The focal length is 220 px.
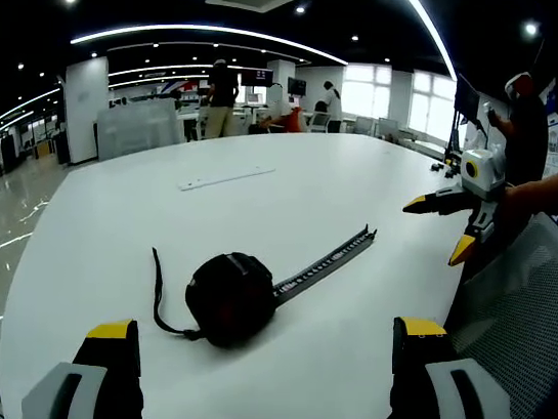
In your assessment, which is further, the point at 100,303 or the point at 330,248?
the point at 330,248

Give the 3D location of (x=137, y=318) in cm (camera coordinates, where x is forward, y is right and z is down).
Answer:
(19.6, -16.9, 12.9)

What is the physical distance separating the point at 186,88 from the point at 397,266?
6.489m

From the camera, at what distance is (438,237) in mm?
394

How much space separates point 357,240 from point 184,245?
0.288m

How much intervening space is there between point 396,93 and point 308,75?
296.8 cm

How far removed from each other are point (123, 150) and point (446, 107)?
602.5cm

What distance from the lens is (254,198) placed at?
1.603 ft

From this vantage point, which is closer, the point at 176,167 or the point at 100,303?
the point at 100,303

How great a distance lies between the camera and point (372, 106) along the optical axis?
5.241 m

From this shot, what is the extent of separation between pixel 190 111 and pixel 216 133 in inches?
47.27

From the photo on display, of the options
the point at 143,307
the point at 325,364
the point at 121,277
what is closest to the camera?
the point at 325,364

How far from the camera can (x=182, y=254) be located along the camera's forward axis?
30.6cm

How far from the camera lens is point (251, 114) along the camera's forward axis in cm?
381.8

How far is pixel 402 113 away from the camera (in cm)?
460.4

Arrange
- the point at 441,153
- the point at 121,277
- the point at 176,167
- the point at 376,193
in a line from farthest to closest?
1. the point at 441,153
2. the point at 176,167
3. the point at 376,193
4. the point at 121,277

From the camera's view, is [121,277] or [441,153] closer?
[121,277]

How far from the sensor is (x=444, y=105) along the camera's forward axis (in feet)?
12.085

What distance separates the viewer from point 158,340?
0.585ft

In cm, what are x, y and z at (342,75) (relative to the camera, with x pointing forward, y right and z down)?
(555.4, 194.2, -412.5)

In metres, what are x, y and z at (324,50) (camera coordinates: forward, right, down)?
(4.660, 1.221, -4.313)

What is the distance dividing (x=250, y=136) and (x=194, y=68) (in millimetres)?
5956

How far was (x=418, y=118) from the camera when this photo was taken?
4.326 metres
